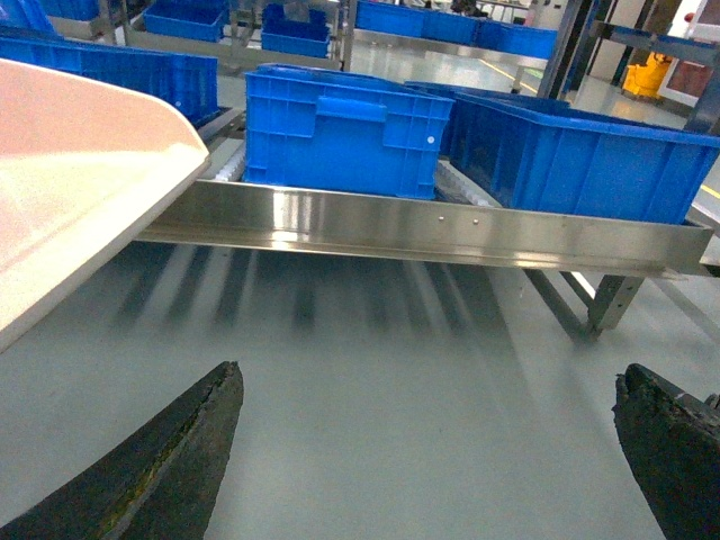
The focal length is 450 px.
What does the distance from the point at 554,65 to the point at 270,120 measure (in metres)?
1.377

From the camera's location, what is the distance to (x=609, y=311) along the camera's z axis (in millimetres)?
1046

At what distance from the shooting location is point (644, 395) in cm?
8.9

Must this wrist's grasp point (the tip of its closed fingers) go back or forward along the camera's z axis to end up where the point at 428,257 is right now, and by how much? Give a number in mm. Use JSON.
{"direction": "forward", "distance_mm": 592}

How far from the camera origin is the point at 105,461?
0.070 m

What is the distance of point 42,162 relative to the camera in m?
0.243

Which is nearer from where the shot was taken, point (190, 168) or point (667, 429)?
point (667, 429)

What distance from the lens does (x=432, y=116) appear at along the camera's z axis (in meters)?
0.683

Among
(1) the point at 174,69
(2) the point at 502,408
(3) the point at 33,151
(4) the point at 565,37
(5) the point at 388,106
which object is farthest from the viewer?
(4) the point at 565,37

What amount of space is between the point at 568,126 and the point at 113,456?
73.7cm

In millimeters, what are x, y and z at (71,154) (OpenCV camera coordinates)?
(-165, -69, 249)

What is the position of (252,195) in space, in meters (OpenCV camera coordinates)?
(-0.156, -0.114, 0.611)

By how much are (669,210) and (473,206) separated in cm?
40.2

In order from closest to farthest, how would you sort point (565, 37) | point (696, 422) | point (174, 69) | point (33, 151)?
point (696, 422) < point (33, 151) < point (174, 69) < point (565, 37)

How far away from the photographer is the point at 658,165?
2.437 ft

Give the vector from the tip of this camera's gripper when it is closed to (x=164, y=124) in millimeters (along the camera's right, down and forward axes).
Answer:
(-125, -112, 156)

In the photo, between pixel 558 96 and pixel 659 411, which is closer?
pixel 659 411

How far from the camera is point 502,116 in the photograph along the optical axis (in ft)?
2.577

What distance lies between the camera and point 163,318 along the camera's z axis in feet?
3.091

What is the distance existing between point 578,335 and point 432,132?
2.185ft

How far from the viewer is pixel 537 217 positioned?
2.247 feet

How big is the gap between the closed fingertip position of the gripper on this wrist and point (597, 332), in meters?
1.142

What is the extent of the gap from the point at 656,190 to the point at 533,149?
0.803 feet

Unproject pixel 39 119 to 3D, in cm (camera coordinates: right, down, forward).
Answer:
(-17.6, -8.6, 24.1)

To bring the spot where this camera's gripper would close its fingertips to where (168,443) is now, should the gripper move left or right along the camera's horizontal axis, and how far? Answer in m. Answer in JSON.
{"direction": "left", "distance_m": 0.042}

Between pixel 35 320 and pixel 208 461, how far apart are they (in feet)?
0.443
